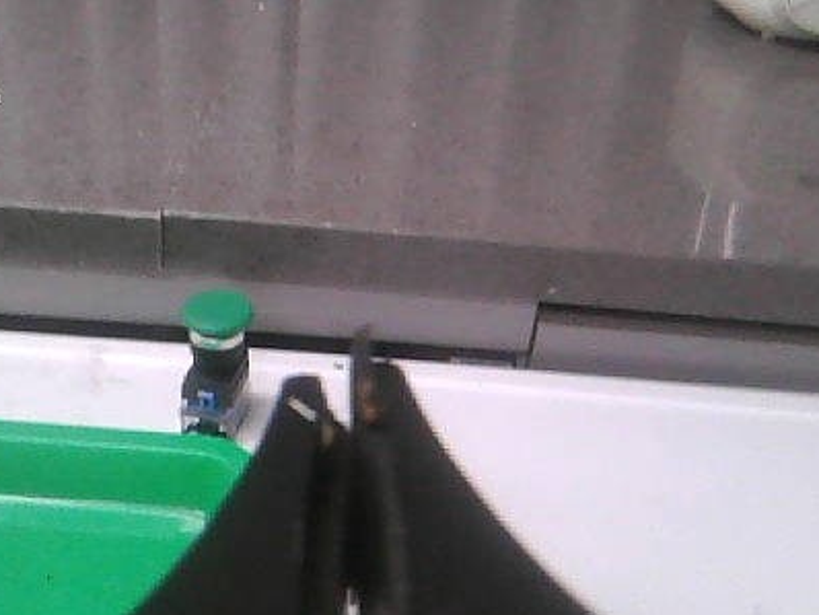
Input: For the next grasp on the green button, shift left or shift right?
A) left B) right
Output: A
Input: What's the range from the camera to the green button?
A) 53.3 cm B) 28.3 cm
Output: A
